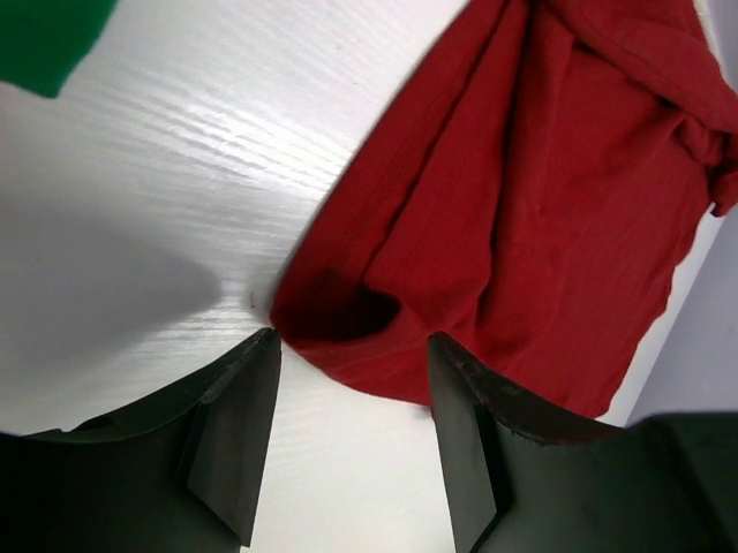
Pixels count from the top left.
Q1. compared to the cloth located at x=47, y=35, is the red fabric located at x=516, y=212 farther from or closer to the camera?
A. farther
B. closer
A1. A

Q2. Seen in the photo, is the red fabric located at x=516, y=212 positioned left or right of the cloth located at x=47, y=35?
A. left
B. right
A2. B

Q3. Vertical direction only, in the image: which way is the cloth located at x=47, y=35 from the red fabric located at x=516, y=212, up or down?
A. up
B. down
A3. A

